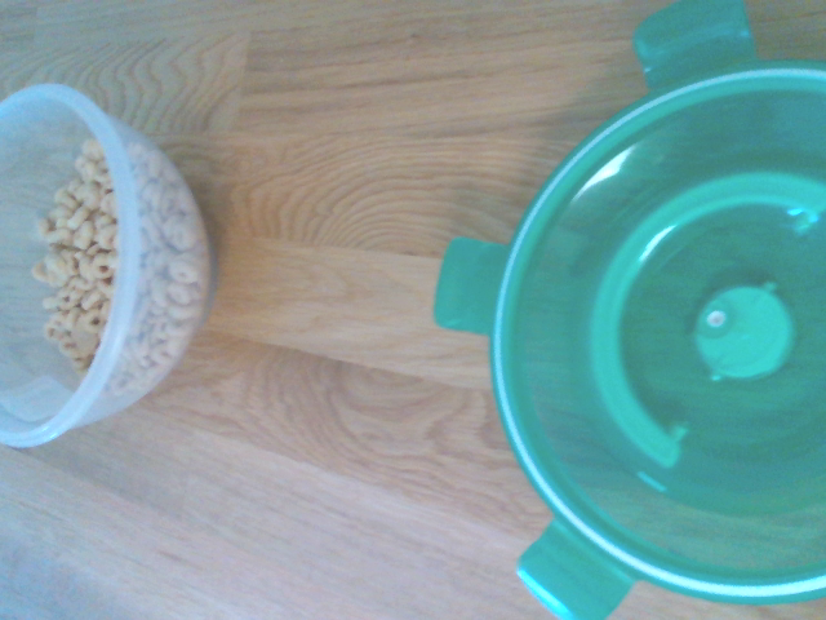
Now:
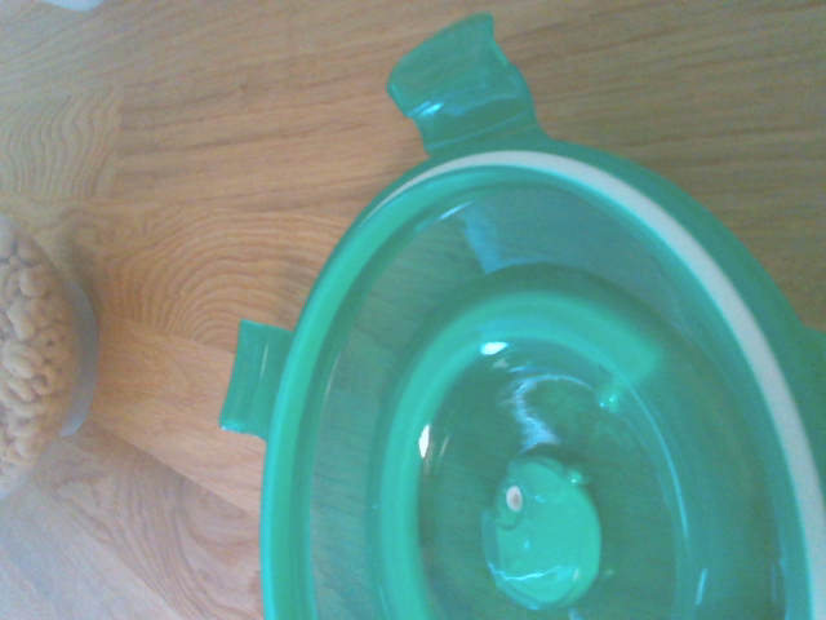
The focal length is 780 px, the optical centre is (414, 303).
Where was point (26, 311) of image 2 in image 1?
[186, 225]
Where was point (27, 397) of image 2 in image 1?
[186, 300]
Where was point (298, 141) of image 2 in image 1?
[482, 80]
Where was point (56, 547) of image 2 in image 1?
[153, 451]
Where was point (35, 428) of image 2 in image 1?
[188, 328]
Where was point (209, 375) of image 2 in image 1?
[374, 274]
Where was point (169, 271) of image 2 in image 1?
[318, 192]
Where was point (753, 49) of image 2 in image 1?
out of view
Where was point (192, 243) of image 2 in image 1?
[349, 167]
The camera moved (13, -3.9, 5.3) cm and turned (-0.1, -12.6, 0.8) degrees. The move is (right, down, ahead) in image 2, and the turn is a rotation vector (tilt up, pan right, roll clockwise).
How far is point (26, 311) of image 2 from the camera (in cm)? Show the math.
In image 1: (186, 225)
Lens distortion: small
With the camera's turn undone = (186, 225) rotated by (0.1, 12.6, -0.8) degrees = (363, 229)
Shift in x = 363 - 26 = 337 px
Pixels from centre = 363 - 414 = -51 px
Depth = (focal length * move right - pixels from centre * move ahead) / shift = (780 * 13 - (-51) * 5.3) / 337 = (10140 - (-270.3)) / 337 = 10410.3 / 337 = 30.9 cm
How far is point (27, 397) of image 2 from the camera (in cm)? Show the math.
In image 1: (186, 300)
Lens distortion: small
With the camera's turn undone = (186, 300) rotated by (0.1, 12.6, -0.8) degrees = (364, 301)
Shift in x = 364 - 27 = 337 px
Pixels from centre = 364 - 414 = -50 px
Depth = (focal length * move right - pixels from centre * move ahead) / shift = (780 * 13 - (-50) * 5.3) / 337 = (10140 - (-265)) / 337 = 10405 / 337 = 30.9 cm
